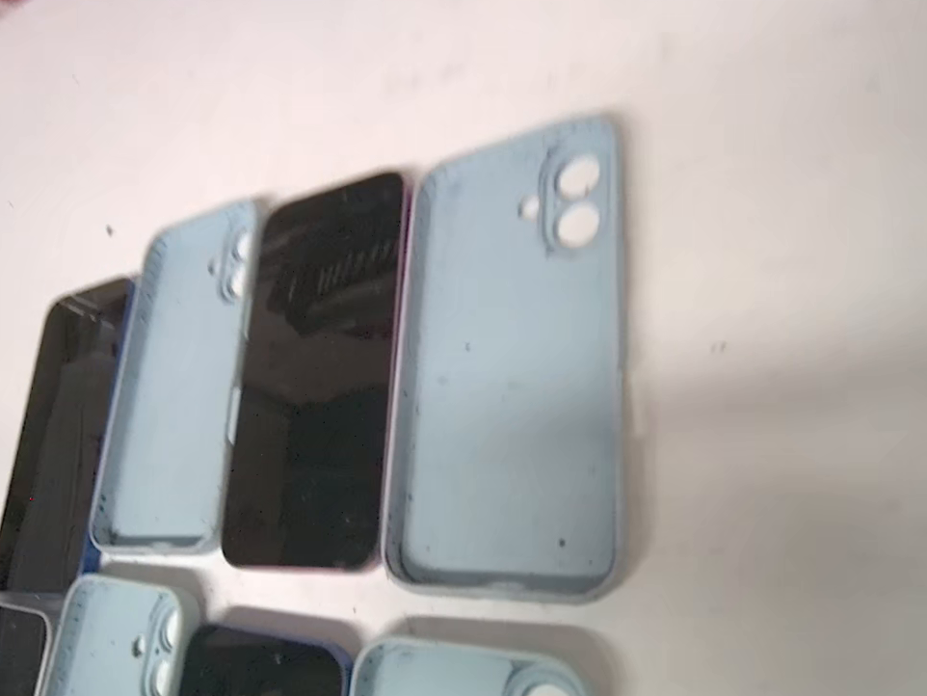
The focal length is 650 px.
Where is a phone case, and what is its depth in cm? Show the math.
Location: (503, 494)
Opposite edges: (502, 593), (510, 140)
Apparent size = √((510 - 502)² + (593 - 140)²) = 453 px
Physical size ≈ 15.4 cm
Distance from the camera = focal length · physical size / apparent size = 650 · 15.4 / 453 = 22.1 cm
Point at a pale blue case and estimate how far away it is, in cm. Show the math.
Location: (182, 349)
Opposite edges: (152, 549), (198, 217)
Apparent size = √((198 - 152)² + (549 - 217)²) = 335 px
Physical size ≈ 15.2 cm
Distance from the camera = focal length · physical size / apparent size = 650 · 15.2 / 335 = 29.5 cm
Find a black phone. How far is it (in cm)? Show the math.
Location: (304, 497)
Opposite edges: (298, 566), (330, 191)
Apparent size = √((330 - 298)² + (566 - 191)²) = 376 px
Physical size ≈ 14.7 cm
Distance from the camera = focal length · physical size / apparent size = 650 · 14.7 / 376 = 25.4 cm
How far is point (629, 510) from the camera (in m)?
0.19
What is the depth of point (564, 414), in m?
0.20
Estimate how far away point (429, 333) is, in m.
0.24
